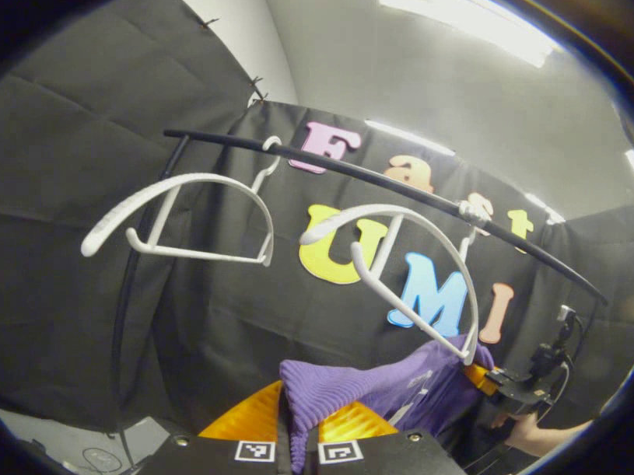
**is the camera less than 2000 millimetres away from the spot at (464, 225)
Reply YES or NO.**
YES.

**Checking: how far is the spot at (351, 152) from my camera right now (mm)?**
About 1142 millimetres.

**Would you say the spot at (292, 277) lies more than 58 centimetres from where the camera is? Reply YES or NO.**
YES.

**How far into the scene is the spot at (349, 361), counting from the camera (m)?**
About 0.775 metres.

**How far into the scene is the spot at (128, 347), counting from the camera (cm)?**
About 67.4 centimetres.

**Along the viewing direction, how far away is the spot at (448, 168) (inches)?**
About 45.4 inches.

